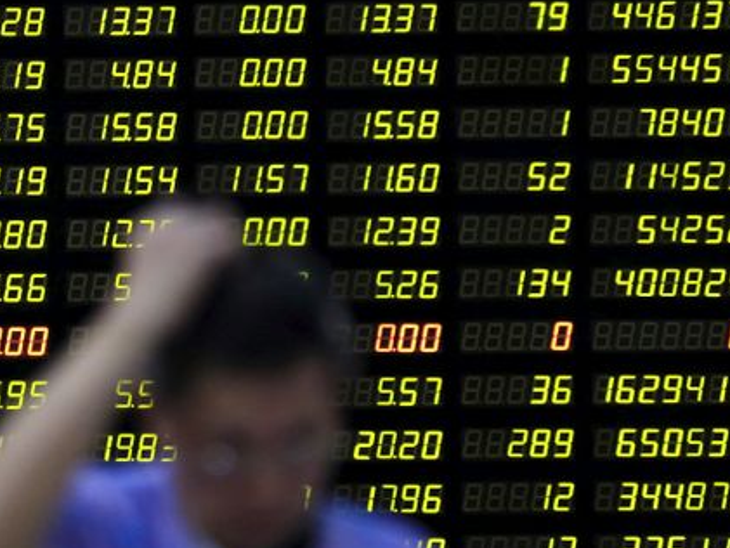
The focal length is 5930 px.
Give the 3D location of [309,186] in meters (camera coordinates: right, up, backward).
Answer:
(-0.19, 0.29, -19.80)

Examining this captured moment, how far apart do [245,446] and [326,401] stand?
141 millimetres

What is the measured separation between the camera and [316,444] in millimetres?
6025

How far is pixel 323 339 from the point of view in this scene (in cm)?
613

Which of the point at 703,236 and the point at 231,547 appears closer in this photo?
the point at 231,547

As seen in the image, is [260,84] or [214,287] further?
[260,84]

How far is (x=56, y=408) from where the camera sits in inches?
239

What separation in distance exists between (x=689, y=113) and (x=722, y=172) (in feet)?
0.85

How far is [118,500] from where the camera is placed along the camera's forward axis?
6.38 meters

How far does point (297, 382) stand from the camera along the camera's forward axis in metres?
6.08

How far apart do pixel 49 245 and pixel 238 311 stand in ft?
44.7

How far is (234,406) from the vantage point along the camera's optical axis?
604cm

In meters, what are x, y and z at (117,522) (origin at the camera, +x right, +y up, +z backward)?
(-0.27, -0.27, -6.36)

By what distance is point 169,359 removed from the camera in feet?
20.3

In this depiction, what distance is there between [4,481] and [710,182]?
14637 mm

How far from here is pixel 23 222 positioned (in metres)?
19.8

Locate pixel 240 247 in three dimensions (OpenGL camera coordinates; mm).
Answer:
(-132, 28, -6278)

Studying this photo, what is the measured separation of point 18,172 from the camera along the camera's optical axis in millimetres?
19895

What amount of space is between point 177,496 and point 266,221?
13.4 metres

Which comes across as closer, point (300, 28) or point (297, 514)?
point (297, 514)

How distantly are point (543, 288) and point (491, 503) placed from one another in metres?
0.78
